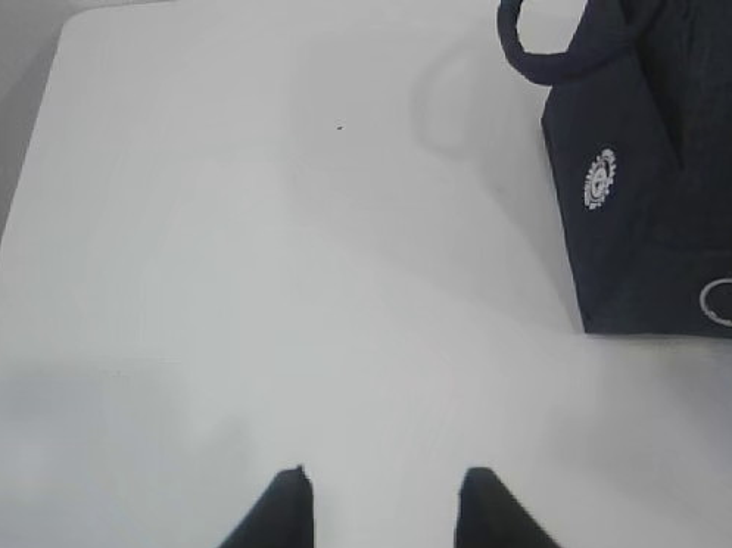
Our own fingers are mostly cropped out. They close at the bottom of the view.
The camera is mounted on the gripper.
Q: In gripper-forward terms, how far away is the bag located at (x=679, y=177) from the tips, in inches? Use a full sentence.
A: The forward offset of the bag located at (x=679, y=177) from the gripper's fingertips along the gripper's axis is 10.3 in.
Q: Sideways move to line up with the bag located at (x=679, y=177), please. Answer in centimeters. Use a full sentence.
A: Centering the tool tip on the bag located at (x=679, y=177) calls for a sideways translation of 14.7 cm to the right.
